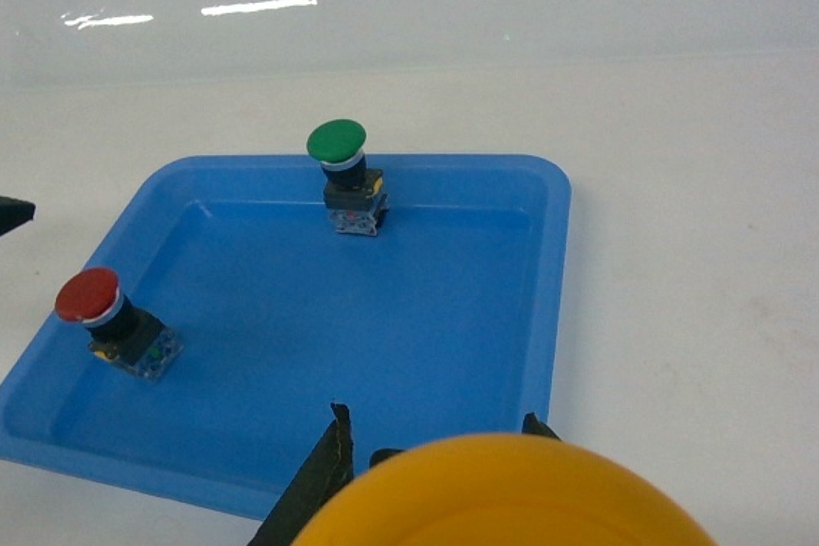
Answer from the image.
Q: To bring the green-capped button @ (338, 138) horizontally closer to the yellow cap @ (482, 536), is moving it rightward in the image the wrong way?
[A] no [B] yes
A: A
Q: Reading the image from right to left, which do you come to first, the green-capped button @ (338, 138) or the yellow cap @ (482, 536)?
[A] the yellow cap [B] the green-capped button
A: A
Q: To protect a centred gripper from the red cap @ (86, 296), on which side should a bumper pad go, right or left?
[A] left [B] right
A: A
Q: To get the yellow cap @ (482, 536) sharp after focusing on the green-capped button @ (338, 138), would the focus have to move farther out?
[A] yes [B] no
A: B
